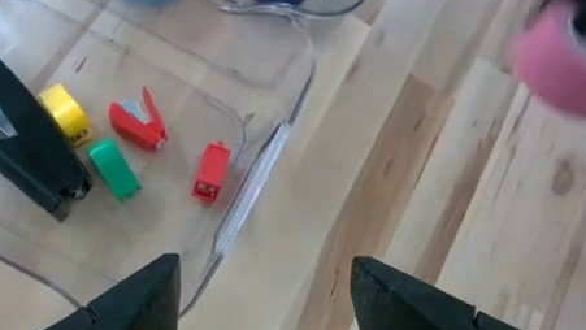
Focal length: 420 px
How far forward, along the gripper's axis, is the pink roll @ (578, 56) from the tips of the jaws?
11.1 cm.
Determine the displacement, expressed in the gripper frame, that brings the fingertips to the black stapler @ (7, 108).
Left 14.6 cm, up 2.6 cm, forward 16.1 cm.
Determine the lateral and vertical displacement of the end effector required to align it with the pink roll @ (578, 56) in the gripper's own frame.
Right 15.2 cm, up 5.6 cm.
